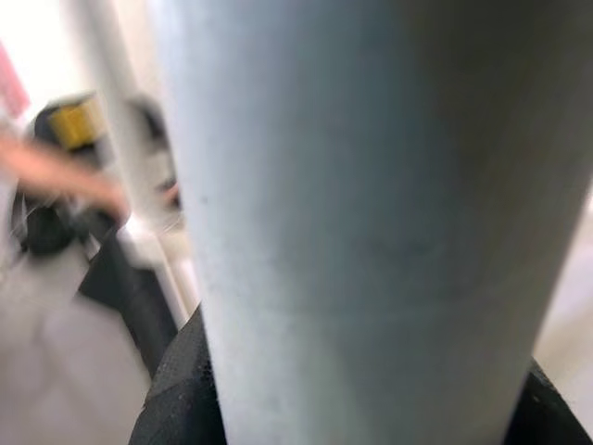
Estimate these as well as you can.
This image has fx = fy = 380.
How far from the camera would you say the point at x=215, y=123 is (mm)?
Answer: The depth is 48 millimetres.
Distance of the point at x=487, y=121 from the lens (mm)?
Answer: I'd estimate 42 millimetres.
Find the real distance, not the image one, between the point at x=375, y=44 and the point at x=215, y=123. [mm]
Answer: Approximately 21 millimetres.
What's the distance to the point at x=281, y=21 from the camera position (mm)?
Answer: 40 millimetres from the camera.
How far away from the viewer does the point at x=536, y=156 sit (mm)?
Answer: The depth is 46 millimetres.
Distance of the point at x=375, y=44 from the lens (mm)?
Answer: Approximately 39 millimetres.
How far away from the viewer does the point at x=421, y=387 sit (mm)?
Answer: Close to 56 millimetres.
